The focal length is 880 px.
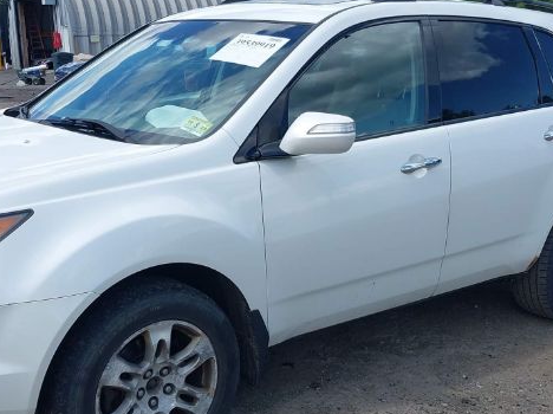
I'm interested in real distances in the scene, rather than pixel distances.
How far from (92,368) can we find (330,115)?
1383mm

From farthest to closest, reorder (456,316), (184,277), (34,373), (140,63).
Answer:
(456,316) → (140,63) → (184,277) → (34,373)

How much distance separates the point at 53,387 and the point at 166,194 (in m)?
0.83

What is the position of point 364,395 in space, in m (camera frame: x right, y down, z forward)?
(0.43, 0.92, 4.27)

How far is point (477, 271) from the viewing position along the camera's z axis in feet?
15.2

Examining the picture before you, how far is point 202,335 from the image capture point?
344 cm

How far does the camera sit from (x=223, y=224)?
3451 millimetres

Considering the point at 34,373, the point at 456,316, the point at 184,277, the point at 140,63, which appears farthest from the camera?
the point at 456,316

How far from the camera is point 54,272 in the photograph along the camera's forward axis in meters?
2.97

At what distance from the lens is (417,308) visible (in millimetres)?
5548

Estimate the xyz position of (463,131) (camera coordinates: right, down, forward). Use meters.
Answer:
(0.92, -0.37, 4.43)

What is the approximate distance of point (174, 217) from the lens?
3.30 m

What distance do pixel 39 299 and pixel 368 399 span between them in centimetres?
189

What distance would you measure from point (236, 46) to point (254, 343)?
1385 mm

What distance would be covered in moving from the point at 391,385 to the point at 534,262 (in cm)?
122

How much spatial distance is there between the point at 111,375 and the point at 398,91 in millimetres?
1997

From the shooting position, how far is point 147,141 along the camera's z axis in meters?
3.64

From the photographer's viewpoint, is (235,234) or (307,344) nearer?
(235,234)

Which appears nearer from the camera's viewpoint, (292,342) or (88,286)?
(88,286)

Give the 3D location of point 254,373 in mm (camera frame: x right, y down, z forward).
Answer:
(-95, 717, 3754)

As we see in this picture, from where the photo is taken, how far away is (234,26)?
4313mm

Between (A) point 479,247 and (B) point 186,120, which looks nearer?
(B) point 186,120

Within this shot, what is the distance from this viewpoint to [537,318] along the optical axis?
17.6 ft
